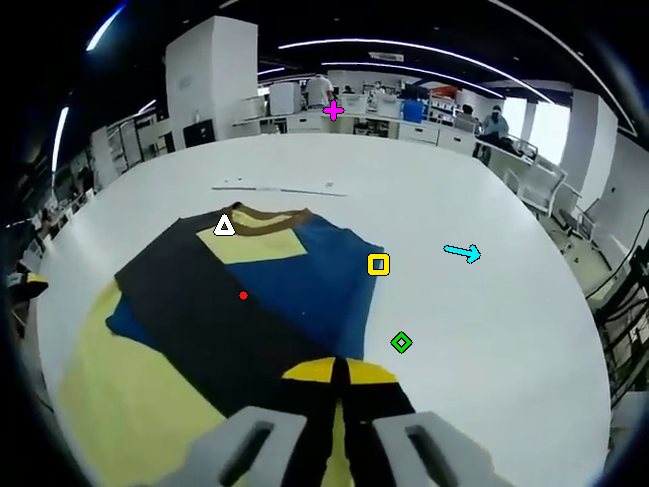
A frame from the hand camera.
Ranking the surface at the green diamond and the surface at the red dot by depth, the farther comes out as the surface at the red dot.
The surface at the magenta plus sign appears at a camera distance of 2.07 m.
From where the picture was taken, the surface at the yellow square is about 0.21 m away.
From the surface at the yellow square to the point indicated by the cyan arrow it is 0.14 m.
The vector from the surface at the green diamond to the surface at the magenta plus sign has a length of 2.64 m.
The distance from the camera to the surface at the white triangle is 0.27 m.
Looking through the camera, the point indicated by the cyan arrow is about 0.23 m away.
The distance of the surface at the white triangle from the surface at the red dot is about 0.14 m.
